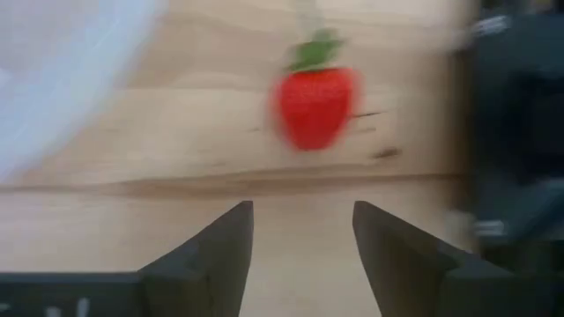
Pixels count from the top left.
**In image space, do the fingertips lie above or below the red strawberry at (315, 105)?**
The fingertips appear below the red strawberry at (315, 105) in the image.

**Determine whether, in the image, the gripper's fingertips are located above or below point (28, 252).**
The gripper's fingertips appear above point (28, 252) in the image.

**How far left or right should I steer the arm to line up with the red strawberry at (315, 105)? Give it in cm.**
My estimate is 0.4 cm to the right.

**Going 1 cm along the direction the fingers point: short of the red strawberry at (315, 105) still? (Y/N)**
Y.

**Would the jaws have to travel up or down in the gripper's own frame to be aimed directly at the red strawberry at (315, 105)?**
It's up.

